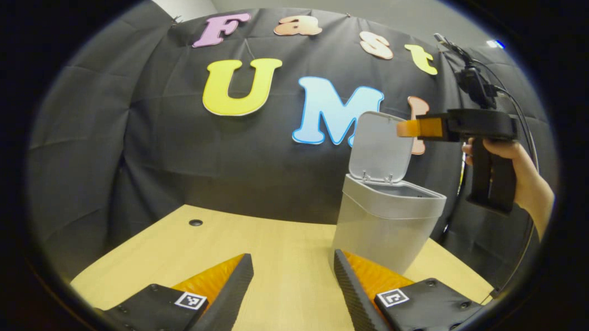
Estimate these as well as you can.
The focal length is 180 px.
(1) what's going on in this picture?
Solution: a gripper's view of a light wooden table with a grey bin on it, a hand holding another gripper on the right, and colourful letters on a black curtain behind.
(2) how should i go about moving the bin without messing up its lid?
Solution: hold it by the body, not the lid
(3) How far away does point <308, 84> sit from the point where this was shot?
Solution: 68.5 centimeters
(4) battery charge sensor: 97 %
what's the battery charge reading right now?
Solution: 97 %
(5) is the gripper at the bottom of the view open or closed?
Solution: it's open
